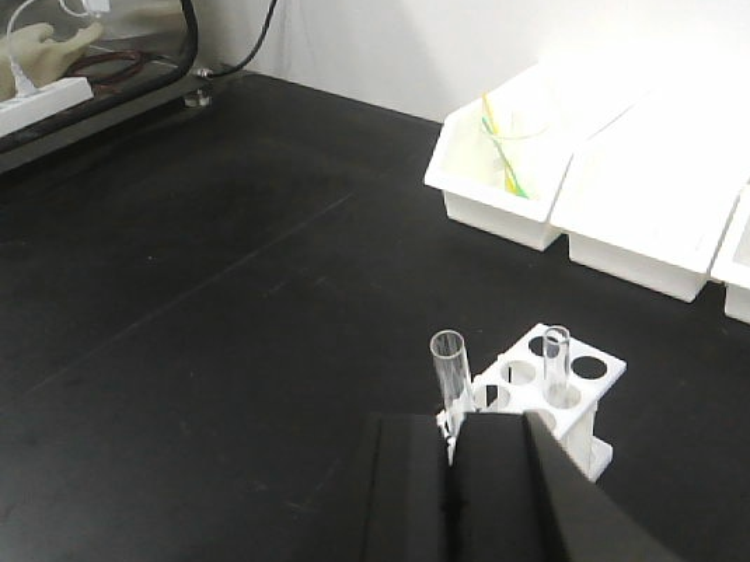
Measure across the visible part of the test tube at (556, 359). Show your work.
Physical span ≈ 4.9 cm
Opposite edges: (556, 325), (556, 405)
Span in the image = 405 − 325 = 80 px
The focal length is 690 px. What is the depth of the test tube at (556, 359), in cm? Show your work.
Depth = focal length × physical span ÷ span in the image = 690 × 4.9 ÷ 80 = 42.3 cm
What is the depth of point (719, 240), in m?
0.61
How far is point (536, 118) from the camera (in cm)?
85.8
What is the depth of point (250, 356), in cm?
66.3
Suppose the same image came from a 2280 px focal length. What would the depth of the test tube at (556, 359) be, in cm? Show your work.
Depth = focal length × physical span ÷ span in the image = 2280 × 4.9 ÷ 80 = 139.7 cm
